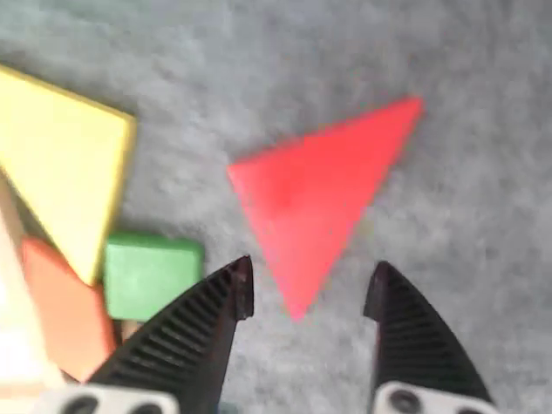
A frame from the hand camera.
Along the viewing direction, how far away is the grey tabletop at (260, 68)?
That's 13.3 centimetres.

If I drew a straight line from the grey tabletop at (260, 68) to the spot at pixel (187, 227), how long would it be?
They're about 6.7 centimetres apart.

need distance the spot at pixel (41, 178) to the spot at pixel (314, 211)
They're about 10.0 centimetres apart.

I need to know: is the spot at pixel (187, 227) over 27 centimetres from the camera?
No.

